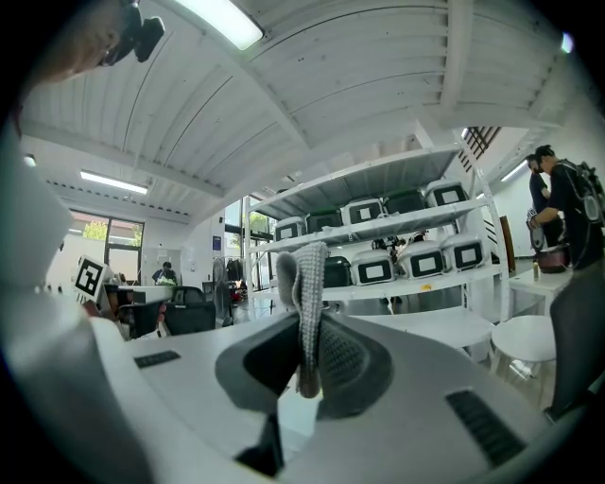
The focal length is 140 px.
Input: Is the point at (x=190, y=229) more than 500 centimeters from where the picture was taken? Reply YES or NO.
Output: NO
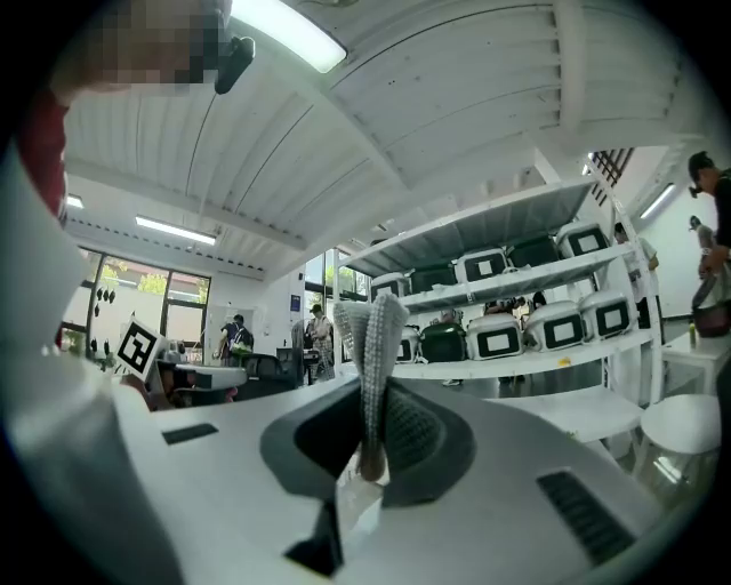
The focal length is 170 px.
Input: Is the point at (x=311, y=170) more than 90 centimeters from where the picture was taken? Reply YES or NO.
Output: YES
